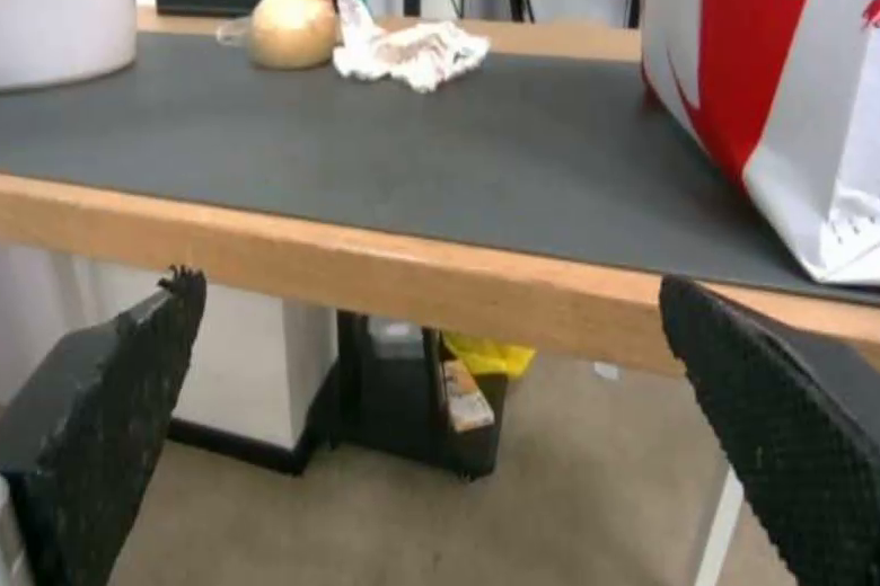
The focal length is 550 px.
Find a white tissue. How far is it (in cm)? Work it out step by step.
Position in the image: (424, 54)
Edge pixels: (342, 35), (473, 69)
Apparent size = sqrt((473 - 342)^2 + (69 - 35)^2) = 135 px
Real size: about 11.6 cm
Depth = focal length * real size / apparent size = 550 * 11.6 / 135 = 47.3 cm
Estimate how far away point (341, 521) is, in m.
1.134
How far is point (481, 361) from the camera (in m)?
1.430
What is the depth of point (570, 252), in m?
0.219
